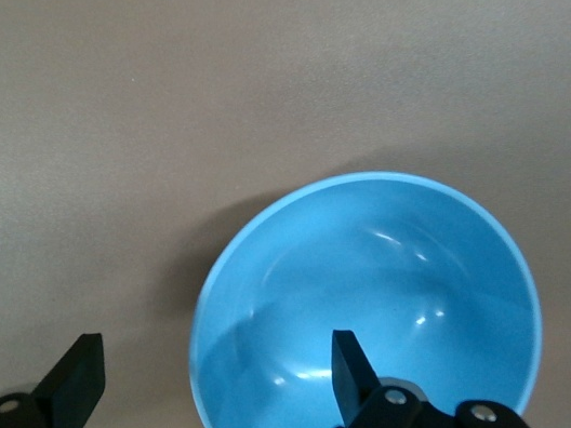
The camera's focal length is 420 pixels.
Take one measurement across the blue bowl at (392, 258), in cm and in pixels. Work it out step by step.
Real size: about 12.6 cm
Edge pixels: (193, 325), (533, 280)
Size in the image = sqrt((533 - 193)^2 + (325 - 280)^2) = 343 px
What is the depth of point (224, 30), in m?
0.193
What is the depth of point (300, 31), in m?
0.195
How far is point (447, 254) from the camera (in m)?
0.179
